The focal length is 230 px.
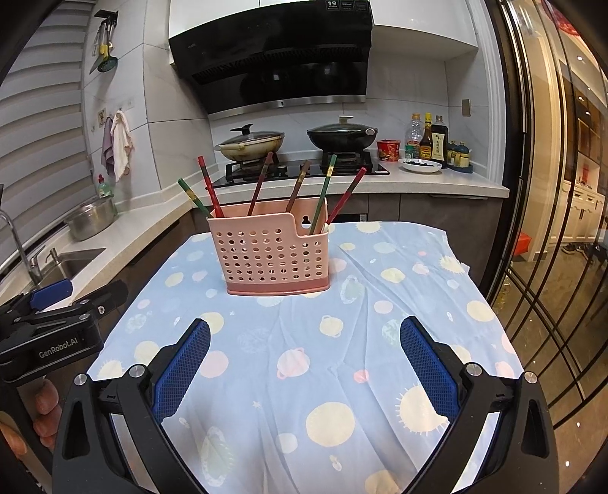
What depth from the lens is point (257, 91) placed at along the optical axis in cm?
99.0

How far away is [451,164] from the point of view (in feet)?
3.114

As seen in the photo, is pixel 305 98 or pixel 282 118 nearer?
pixel 305 98

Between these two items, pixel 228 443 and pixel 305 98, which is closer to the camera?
pixel 228 443

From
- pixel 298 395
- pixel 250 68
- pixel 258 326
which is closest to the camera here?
pixel 298 395

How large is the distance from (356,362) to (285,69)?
3.996 ft

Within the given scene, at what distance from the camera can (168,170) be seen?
850mm

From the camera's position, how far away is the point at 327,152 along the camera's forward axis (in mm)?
974

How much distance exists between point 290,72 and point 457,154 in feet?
2.967

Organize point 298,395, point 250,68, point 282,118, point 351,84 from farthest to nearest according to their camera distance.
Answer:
point 282,118 → point 351,84 → point 250,68 → point 298,395

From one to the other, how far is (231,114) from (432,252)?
1.229 m

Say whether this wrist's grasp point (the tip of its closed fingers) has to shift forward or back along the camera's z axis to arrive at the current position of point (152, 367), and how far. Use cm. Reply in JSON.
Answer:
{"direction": "back", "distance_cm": 6.6}

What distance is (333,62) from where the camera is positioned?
0.835m

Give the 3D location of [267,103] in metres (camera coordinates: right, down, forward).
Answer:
(-0.204, -0.808, 1.059)

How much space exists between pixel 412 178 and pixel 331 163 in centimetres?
57.0

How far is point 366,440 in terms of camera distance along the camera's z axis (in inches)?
7.07

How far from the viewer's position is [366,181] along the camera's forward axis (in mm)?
759

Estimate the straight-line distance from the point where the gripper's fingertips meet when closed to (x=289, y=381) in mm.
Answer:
169

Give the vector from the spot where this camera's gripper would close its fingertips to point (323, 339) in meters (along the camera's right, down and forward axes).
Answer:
(0.023, 0.077, 0.177)

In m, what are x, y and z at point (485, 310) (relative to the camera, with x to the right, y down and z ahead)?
(0.299, 0.092, 0.302)

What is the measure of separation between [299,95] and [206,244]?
3.082 feet

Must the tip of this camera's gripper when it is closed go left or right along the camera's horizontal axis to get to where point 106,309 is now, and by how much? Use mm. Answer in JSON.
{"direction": "left", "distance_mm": 130}

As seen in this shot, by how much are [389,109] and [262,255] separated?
1.208 metres

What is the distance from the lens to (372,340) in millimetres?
294

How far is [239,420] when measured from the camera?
208 mm

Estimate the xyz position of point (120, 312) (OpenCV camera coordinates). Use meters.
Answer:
(-0.494, 0.151, 0.473)

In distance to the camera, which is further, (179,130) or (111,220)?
(179,130)
